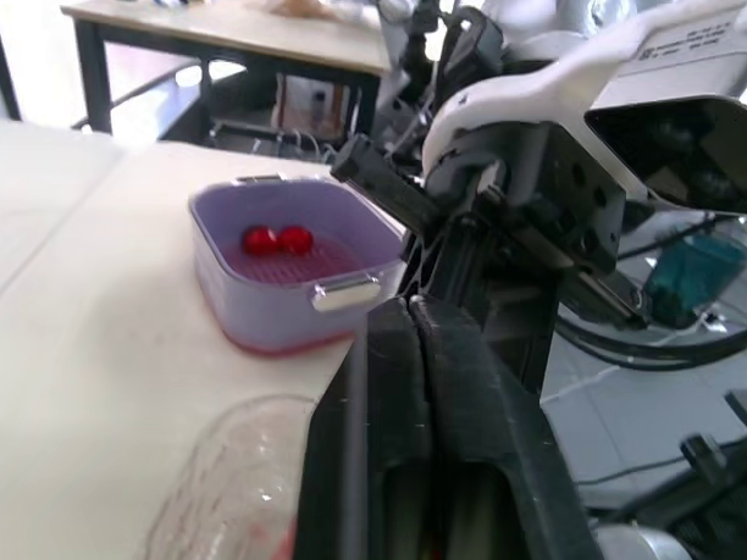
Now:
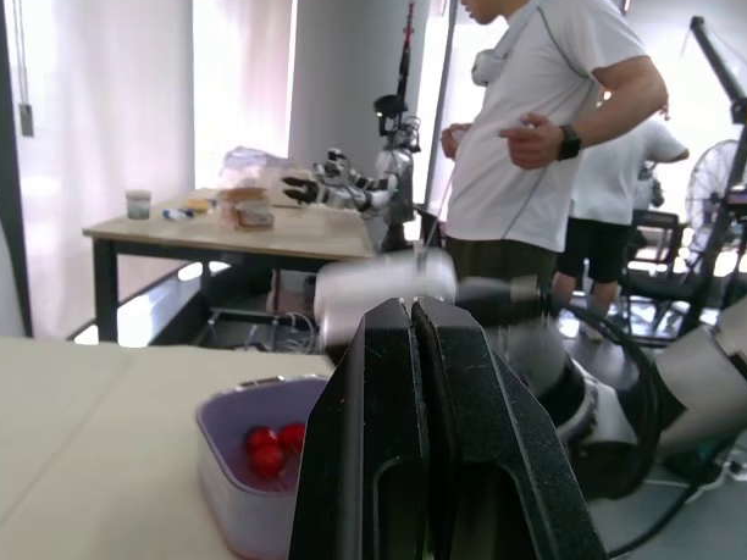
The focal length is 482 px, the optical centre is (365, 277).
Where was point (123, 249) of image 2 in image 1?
[110, 35]
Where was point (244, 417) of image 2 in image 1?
[242, 214]
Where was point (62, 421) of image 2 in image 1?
[52, 206]
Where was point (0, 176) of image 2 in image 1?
out of view
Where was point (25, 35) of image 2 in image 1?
out of view
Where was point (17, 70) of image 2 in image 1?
out of view
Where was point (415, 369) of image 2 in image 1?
on the gripper
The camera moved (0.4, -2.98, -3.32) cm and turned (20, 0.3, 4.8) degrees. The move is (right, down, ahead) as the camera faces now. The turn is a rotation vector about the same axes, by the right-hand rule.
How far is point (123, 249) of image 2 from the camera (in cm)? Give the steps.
Match in image 1: (110, 35)
Lens distortion: small
With the camera's turn undone = (110, 35) rotated by (-20, -0.3, -4.8) degrees = (120, 240)
Shift in y = 240 − 249 = -9 px, too small to triangulate
Depth ≈ 125.5 cm
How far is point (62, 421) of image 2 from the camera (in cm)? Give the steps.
Match in image 1: (52, 206)
Lens distortion: small
With the camera's turn undone = (52, 206) rotated by (-20, -0.3, -4.8) degrees = (44, 404)
Shift in x = 44 − 62 = -18 px
Pixels from centre = 44 − 365 = -321 px
Depth = (focal length × move right − pixels from centre × move ahead) / shift = (482 × 0.4 − (-321) × (-3.32)) / (-18) = (192.8 − 1065.72) / (-18) = -872.92 / (-18) = 48.5 cm
